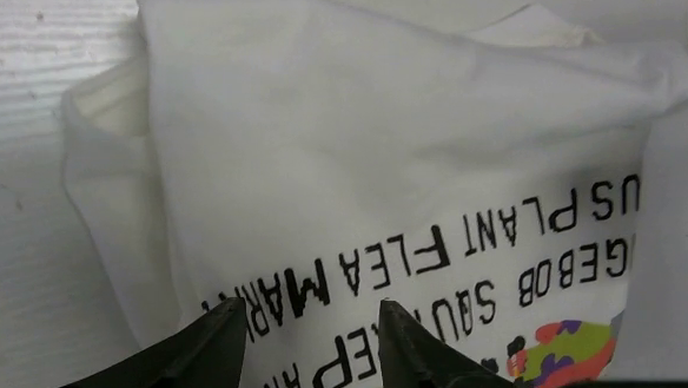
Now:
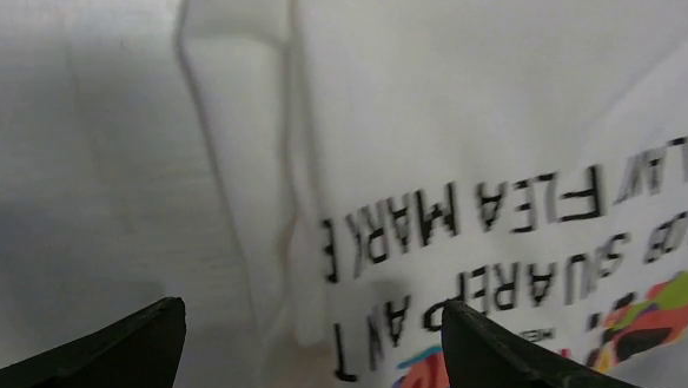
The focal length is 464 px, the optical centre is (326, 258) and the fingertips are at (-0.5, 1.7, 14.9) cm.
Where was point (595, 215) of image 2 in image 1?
[443, 265]
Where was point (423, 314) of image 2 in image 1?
[312, 380]
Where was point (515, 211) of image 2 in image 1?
[371, 271]
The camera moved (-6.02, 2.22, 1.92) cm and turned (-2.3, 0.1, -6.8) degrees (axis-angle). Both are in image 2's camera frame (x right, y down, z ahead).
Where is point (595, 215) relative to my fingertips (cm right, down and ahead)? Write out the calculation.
Match in image 1: (443, 265)
Lens distortion: small
Corrected for the turn = (443, 265) rotated by (2.3, -0.1, 6.8) degrees = (442, 260)
Shift in x = 442 - 595 = -153 px
Pixels from centre = 442 - 326 = 116 px
Depth = (focal length * move right - pixels from centre * move ahead) / shift = (464 * (-6.02) - 116 * 1.92) / (-153) = (-2793.28 - 222.72) / (-153) = -3016 / (-153) = 19.7 cm
Right of the camera = (x - centre x) * depth / focal length = (595 - 326) * 19.7 / 464 = 11.4 cm
Down from the camera = (y - centre y) * depth / focal length = (215 - 258) * 19.7 / 464 = -1.8 cm
Offset = (right, down, depth) - fingertips = (11.4, -1.8, 19.7) - (-0.5, 1.7, 14.9) = (11.9, -3.5, 4.8) cm
Between the fingers? no
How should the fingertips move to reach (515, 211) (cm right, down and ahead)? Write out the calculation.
Match in image 1: (371, 271)
Lens distortion: small
Corrected for the turn = (371, 271) rotated by (2.3, -0.1, 6.8) degrees = (369, 258)
Shift in x = 369 - 515 = -146 px
Pixels from centre = 369 - 326 = 43 px
Depth = (focal length * move right - pixels from centre * move ahead) / shift = (464 * (-6.02) - 43 * 1.92) / (-146) = (-2793.28 - 82.56) / (-146) = -2875.84 / (-146) = 19.7 cm
Right of the camera = (x - centre x) * depth / focal length = (515 - 326) * 19.7 / 464 = 8.0 cm
Down from the camera = (y - centre y) * depth / focal length = (211 - 258) * 19.7 / 464 = -2.0 cm
Offset = (right, down, depth) - fingertips = (8.0, -2.0, 19.7) - (-0.5, 1.7, 14.9) = (8.5, -3.7, 4.8) cm
Between the fingers? no
